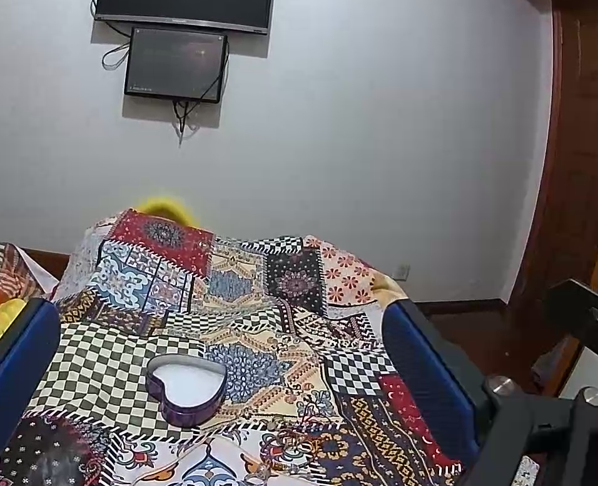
[request] Estimate depth: the spot at (355, 52). Reply in plain English.
[reply] Approximately 1.57 m.
[request] Please report the distance between the lens and the spot at (249, 197). Reply in plain English.
[reply] Maybe 1.68 m.
[request] Depth-wise, which is further back, the spot at (515, 94) or the spot at (47, 187)? Reply in plain English.
[reply] The spot at (515, 94) is further.
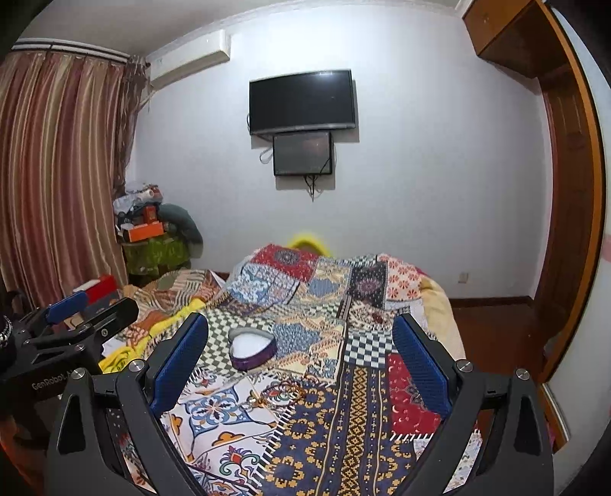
[request] Estimate depth: the spot at (194, 231). Reply in plain English.
[reply] Approximately 1.79 m.
[request] Please report the distance between the lens and the spot at (438, 237). Reply in plain English.
[reply] Maybe 1.46 m.
[request] Depth-wise, which is further back, the spot at (423, 108) or the spot at (353, 390)? Reply in plain English.
[reply] The spot at (423, 108) is further.
